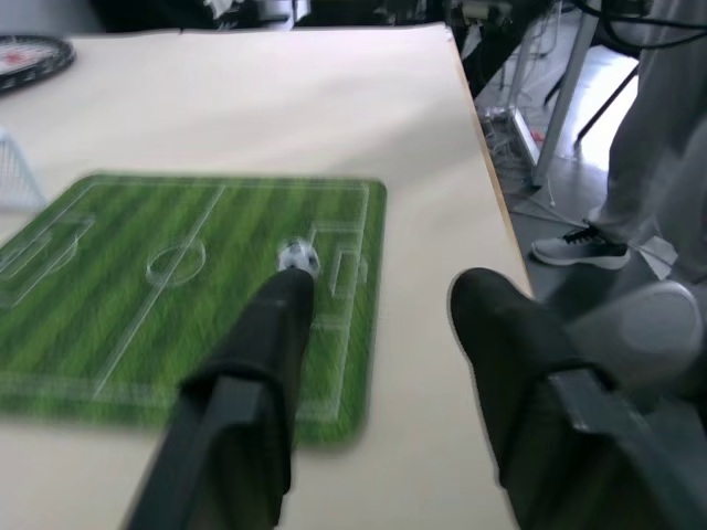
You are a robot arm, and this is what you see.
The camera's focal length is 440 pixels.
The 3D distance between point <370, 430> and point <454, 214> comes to 15.6 cm.
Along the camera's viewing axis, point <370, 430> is 17.0 cm out.
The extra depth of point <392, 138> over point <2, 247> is 8.8 cm.
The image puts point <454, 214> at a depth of 27.7 cm.
